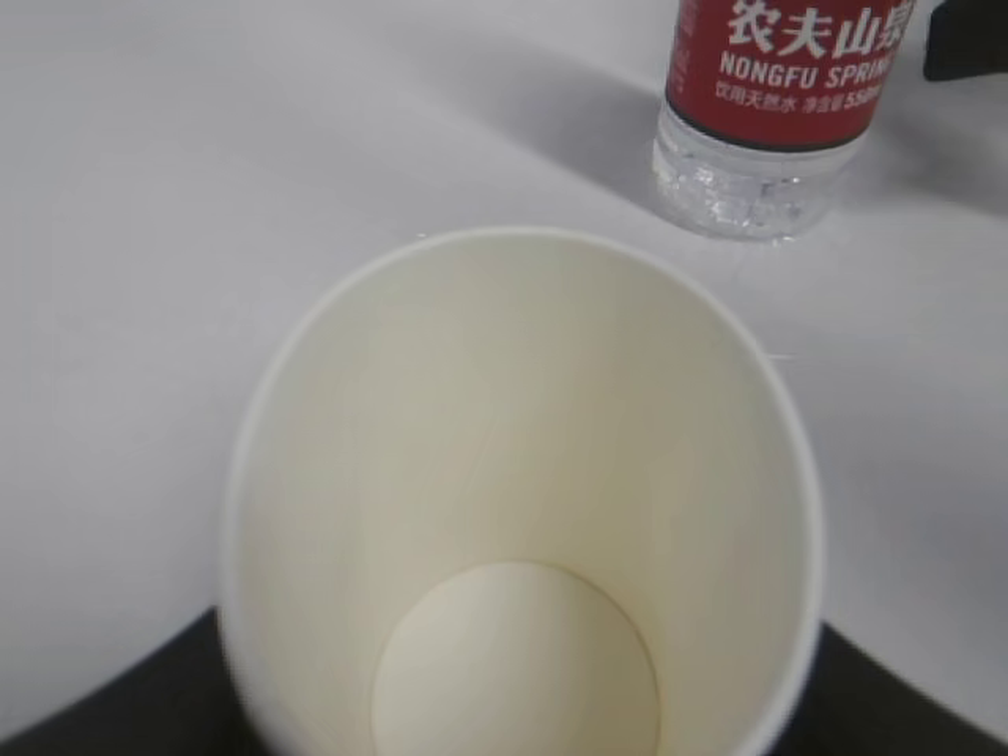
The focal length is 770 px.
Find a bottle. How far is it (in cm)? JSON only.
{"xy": [775, 79], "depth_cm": 21.3}
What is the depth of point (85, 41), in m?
0.35
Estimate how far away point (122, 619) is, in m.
0.16
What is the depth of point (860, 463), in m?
0.19
